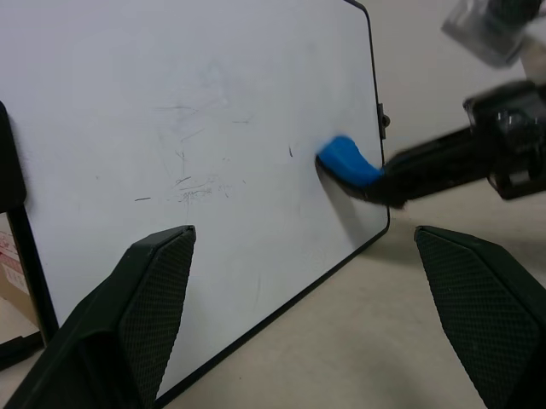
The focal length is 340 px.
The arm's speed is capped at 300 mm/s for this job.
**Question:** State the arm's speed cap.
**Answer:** 300 mm/s

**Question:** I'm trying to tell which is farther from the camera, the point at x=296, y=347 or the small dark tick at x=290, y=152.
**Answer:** The small dark tick at x=290, y=152

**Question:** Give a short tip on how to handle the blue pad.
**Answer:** Hold it firmly and press lightly and evenly.

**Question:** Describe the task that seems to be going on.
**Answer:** A robot arm seems to be wiping marks off a whiteboard.

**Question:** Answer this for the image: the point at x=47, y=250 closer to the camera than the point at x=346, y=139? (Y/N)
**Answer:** Y

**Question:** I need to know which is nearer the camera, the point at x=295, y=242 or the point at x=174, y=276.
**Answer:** The point at x=174, y=276

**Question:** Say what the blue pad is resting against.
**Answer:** The blue pad is against the white board.

